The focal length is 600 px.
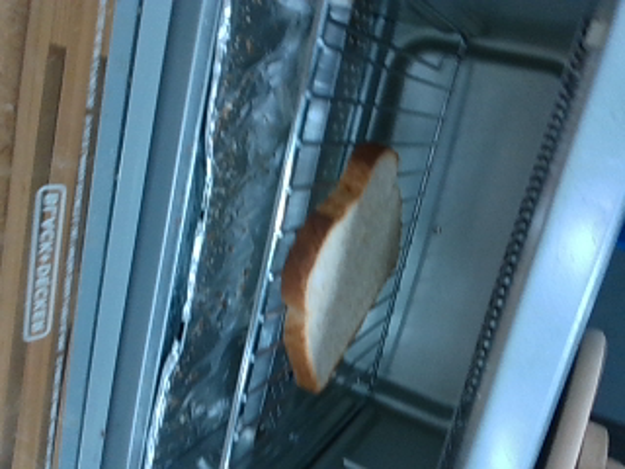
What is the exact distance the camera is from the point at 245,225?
336mm

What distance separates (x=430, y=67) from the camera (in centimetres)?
41.5

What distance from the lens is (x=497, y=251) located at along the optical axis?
423 mm

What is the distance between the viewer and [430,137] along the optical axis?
0.43 metres

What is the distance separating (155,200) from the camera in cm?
24.5

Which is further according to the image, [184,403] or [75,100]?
[184,403]

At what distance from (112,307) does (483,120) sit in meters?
0.28

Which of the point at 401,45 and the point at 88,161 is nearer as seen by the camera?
the point at 88,161

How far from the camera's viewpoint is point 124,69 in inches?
8.77

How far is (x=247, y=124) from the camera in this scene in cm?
30.6

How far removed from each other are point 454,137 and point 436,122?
17mm

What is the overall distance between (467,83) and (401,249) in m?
0.13

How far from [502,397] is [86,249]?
172 mm

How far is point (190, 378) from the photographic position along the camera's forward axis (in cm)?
33.4

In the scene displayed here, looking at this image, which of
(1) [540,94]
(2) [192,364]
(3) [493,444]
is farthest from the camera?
(1) [540,94]

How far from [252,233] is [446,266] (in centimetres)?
16.2

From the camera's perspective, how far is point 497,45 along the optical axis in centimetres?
39.9

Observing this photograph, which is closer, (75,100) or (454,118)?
(75,100)

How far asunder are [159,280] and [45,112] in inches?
3.32

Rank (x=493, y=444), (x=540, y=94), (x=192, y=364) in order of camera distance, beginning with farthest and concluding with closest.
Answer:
(x=540, y=94) > (x=192, y=364) > (x=493, y=444)

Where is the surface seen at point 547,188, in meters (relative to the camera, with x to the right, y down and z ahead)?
(0.078, -0.015, 0.207)

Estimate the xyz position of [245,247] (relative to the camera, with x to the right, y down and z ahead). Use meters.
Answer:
(-0.044, 0.009, 0.344)

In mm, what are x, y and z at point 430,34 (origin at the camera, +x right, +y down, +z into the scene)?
(74, -135, 410)
